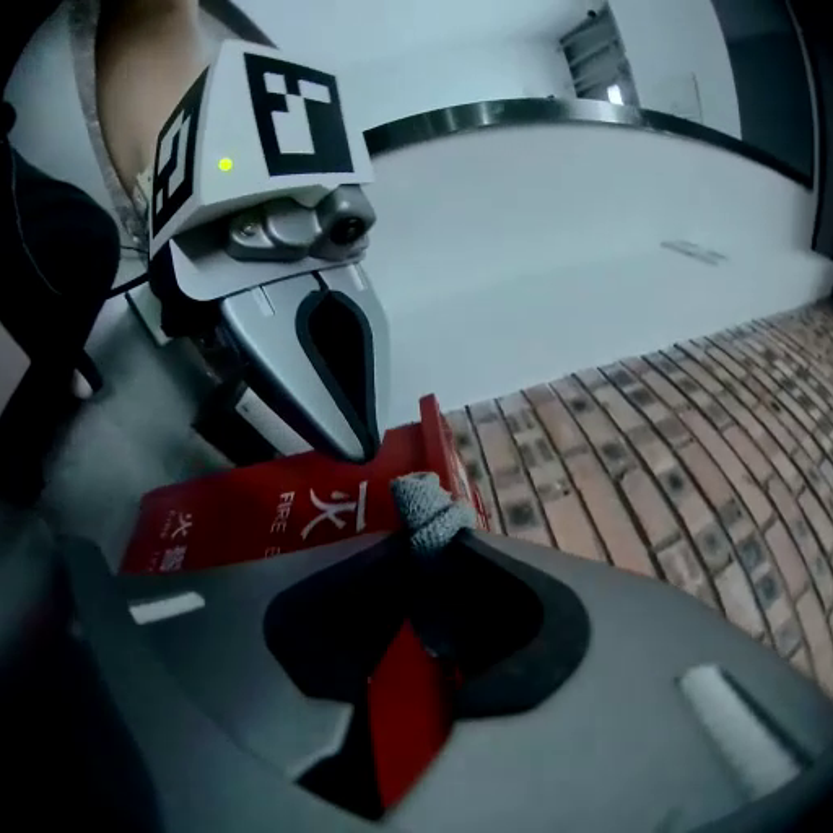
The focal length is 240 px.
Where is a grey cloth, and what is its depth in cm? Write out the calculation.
Position in the image: (427, 508)
Edge pixels: (422, 472), (447, 543)
Apparent size = sqrt((447 - 422)^2 + (543 - 472)^2) = 75 px
Physical size ≈ 3.3 cm
Distance = focal length * physical size / apparent size = 240 * 3.3 / 75 = 10.6 cm
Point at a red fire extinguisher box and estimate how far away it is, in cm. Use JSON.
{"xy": [300, 501], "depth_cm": 19.9}
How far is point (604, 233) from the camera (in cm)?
40.4
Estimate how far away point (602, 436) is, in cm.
36.8
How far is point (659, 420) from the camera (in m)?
0.347
